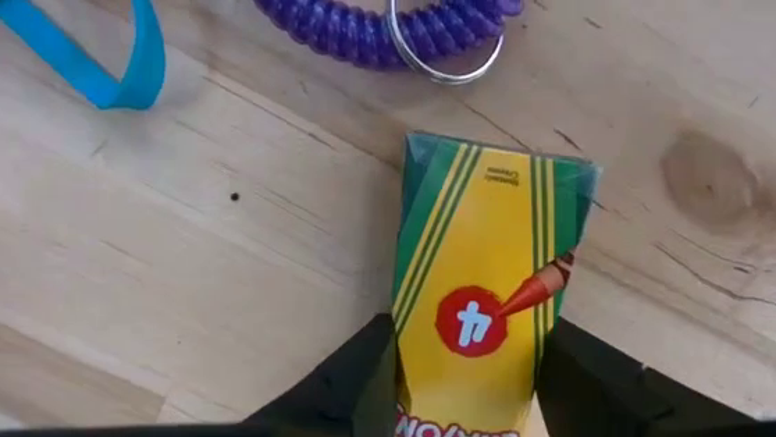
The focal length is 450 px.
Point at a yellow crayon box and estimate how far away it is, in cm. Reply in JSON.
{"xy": [495, 206], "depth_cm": 8.3}
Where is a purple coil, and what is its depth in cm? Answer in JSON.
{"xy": [445, 28], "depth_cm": 8.1}
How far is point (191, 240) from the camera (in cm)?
10.0
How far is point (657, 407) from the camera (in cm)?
6.2
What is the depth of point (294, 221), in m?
0.10
